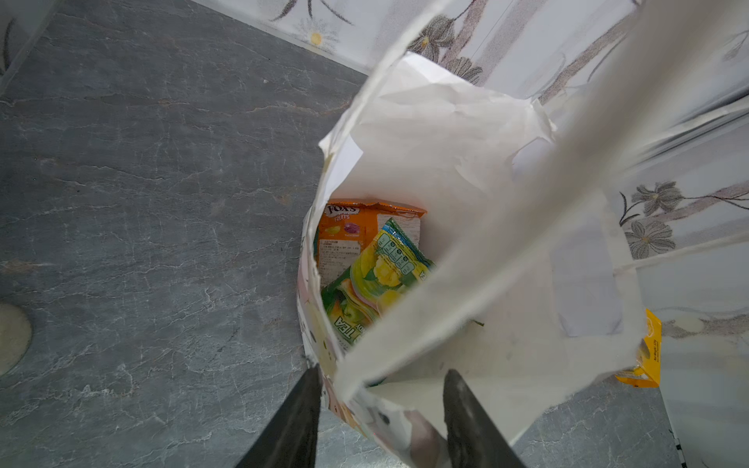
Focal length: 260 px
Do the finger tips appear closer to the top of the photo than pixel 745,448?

yes

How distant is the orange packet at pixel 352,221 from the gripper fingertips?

21.8 centimetres

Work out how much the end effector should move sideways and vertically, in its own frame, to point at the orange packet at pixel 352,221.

left: 3.1 centimetres / down: 3.8 centimetres

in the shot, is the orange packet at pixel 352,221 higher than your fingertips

yes

